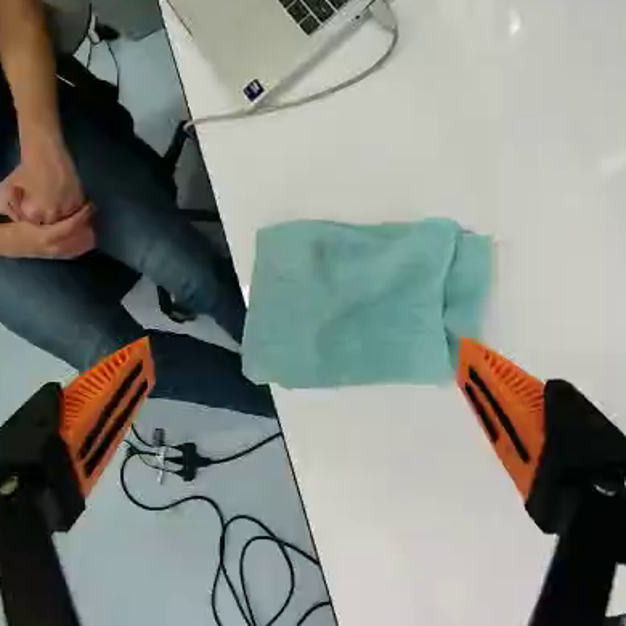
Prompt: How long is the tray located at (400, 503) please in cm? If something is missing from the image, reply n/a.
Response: n/a

Prompt: Any green towel in view? (yes/no)
Response: yes

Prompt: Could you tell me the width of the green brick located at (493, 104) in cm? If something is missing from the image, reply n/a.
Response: n/a

